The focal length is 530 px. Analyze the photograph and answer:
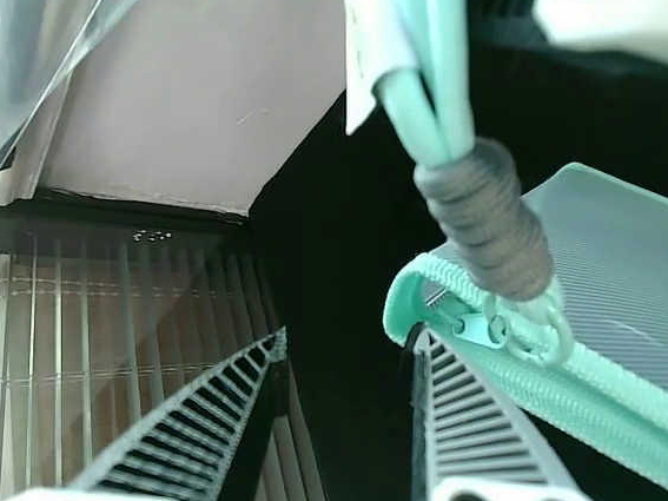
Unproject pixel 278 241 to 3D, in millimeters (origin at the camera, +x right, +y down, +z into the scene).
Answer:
(-58, -10, 559)

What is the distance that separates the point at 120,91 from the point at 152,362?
0.242 metres

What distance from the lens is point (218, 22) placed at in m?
0.453

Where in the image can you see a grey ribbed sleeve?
(482,223)

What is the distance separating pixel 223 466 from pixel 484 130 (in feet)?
1.159

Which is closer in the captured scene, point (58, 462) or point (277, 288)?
point (58, 462)

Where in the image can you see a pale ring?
(547,335)

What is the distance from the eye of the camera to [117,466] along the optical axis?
8.4 centimetres

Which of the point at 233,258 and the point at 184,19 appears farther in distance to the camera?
the point at 233,258

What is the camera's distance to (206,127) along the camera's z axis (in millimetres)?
534

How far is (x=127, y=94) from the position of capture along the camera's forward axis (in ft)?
1.554

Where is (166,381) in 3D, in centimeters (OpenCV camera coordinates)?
(-15.1, 11.8, 48.4)

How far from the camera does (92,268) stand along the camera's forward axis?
0.496 meters

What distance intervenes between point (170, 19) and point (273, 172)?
20.7cm

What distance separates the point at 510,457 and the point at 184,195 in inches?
21.79

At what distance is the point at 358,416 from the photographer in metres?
0.465

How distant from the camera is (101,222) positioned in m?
0.527

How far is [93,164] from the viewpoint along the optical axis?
0.513 m
